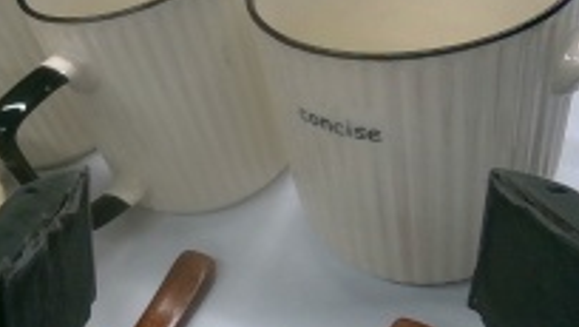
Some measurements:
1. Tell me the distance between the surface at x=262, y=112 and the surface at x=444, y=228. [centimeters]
7.8 cm
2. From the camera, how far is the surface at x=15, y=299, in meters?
0.067 m
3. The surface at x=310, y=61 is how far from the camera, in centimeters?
15.0 cm
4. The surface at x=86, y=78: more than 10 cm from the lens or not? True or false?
true
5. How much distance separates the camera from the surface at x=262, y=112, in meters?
0.223 m
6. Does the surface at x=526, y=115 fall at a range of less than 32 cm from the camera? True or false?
true
